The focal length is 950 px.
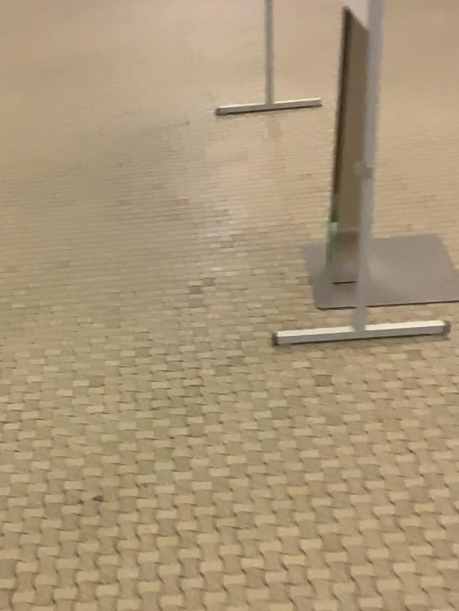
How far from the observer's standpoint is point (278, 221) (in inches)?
122

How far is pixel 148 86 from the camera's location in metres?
4.41

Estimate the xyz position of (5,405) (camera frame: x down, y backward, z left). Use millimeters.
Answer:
(241, -2263, 544)

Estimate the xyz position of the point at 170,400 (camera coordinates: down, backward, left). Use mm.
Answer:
(226, -2247, 139)

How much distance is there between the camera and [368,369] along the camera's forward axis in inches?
91.5

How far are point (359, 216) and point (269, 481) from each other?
831 millimetres

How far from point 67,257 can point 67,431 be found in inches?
35.8

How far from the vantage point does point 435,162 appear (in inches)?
135

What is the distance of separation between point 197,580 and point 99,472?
1.29 ft

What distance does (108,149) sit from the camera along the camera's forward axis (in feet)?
12.2

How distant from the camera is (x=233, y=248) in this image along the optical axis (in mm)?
2935

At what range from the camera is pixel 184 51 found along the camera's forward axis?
4903 mm

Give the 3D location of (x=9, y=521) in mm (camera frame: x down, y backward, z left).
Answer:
(443, -1898, 451)

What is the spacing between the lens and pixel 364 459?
6.65ft

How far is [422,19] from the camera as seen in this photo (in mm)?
5127
